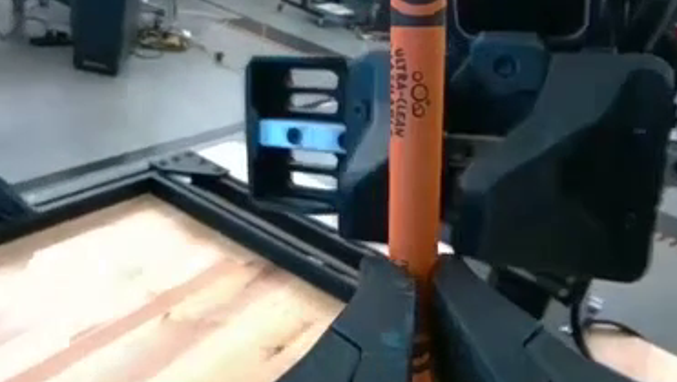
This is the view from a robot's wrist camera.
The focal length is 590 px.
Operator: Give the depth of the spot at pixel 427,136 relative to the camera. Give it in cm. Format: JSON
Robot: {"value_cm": 9.0}
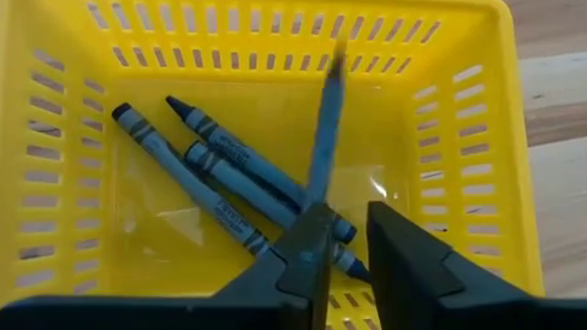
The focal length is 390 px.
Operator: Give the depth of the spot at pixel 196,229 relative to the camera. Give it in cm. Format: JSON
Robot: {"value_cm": 15.8}
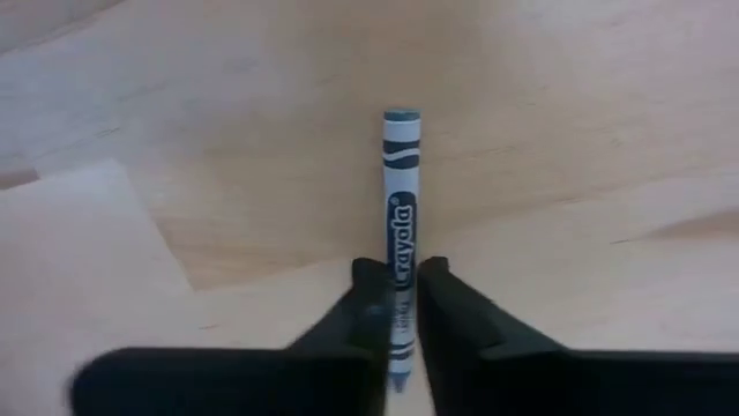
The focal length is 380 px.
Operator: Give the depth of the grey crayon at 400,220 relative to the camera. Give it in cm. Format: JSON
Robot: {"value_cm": 8.6}
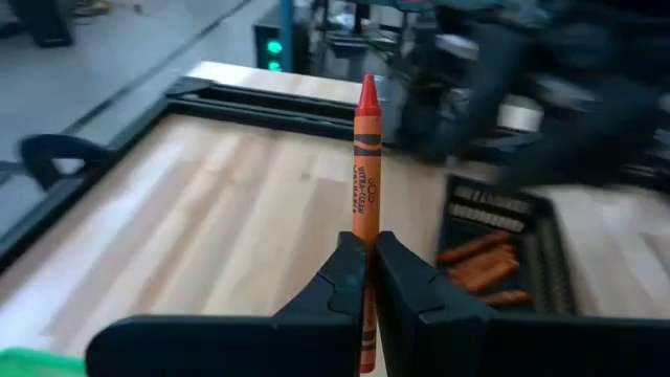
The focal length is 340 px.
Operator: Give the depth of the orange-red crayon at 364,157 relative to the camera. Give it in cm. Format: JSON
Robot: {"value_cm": 9.8}
